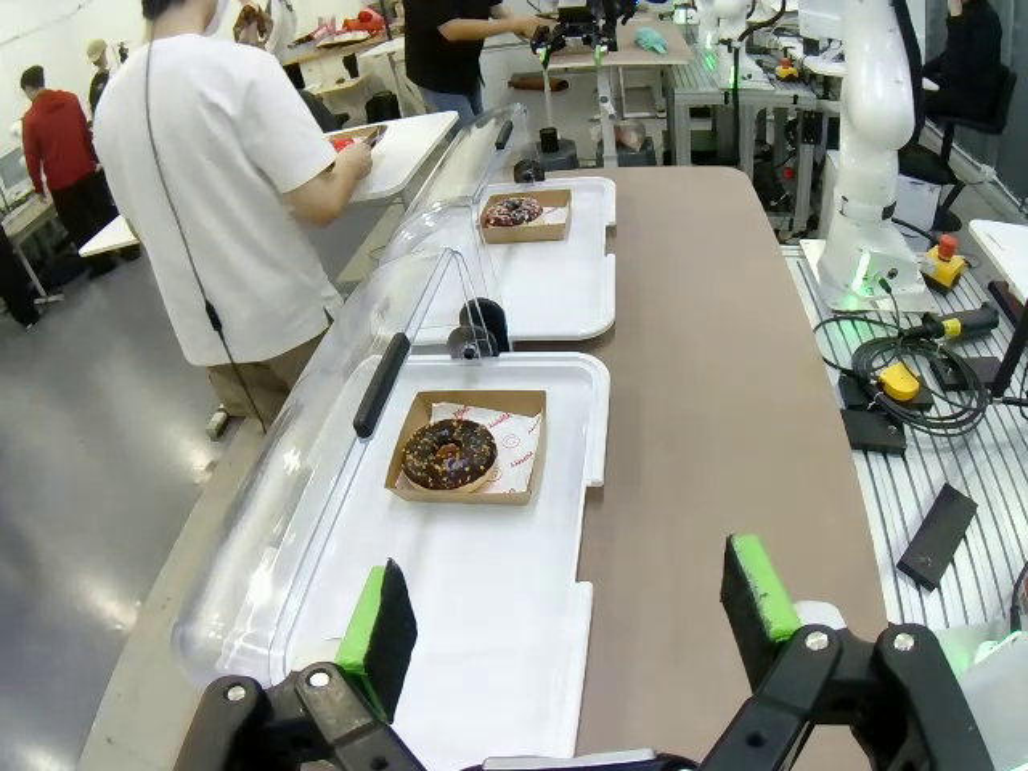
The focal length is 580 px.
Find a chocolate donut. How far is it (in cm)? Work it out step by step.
Pixel: (452, 453)
Edge pixels: (403, 455), (497, 455)
Span in pixels = 497 - 403 = 94 px
Real span ≈ 9.0 cm
Depth = focal length * real span / span in pixels = 580 * 9.0 / 94 = 55.5 cm
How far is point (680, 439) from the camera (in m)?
0.566
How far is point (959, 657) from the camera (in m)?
0.438
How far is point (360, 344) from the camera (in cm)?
44.0
